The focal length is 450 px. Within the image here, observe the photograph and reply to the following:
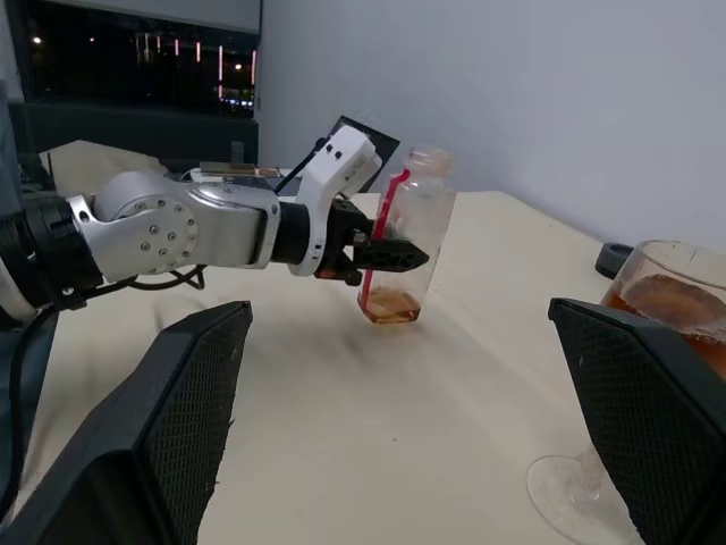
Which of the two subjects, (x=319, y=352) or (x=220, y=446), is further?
(x=319, y=352)

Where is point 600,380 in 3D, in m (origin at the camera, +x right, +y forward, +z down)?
(0.045, 0.083, 0.020)

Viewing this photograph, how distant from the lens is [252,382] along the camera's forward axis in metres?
0.356

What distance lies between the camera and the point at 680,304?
0.210m

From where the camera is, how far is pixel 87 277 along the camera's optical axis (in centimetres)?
26.5

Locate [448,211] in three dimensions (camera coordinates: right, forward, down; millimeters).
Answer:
(76, 377, -51)

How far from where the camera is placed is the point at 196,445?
70 mm

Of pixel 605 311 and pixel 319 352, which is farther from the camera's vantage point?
pixel 319 352

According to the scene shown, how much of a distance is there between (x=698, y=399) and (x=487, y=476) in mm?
273

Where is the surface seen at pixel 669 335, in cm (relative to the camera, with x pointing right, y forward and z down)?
(5.2, 7.4, 1.1)

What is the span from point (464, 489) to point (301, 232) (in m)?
0.212

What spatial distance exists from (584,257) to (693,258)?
0.506 metres

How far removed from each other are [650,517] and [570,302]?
0.042 m

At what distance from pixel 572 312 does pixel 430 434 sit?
263 millimetres

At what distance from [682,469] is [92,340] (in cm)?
41.1

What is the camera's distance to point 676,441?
2.49 inches

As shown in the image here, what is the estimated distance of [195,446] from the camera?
0.070 m

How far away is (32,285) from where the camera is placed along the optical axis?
253 mm

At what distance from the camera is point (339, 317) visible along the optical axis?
0.453 meters

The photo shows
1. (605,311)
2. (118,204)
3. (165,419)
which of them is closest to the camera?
(165,419)

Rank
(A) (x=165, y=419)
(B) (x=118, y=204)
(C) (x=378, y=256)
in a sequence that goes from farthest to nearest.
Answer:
(C) (x=378, y=256) > (B) (x=118, y=204) > (A) (x=165, y=419)

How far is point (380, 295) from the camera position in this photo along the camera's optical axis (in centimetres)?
42.0

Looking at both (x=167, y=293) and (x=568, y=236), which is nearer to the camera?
(x=167, y=293)
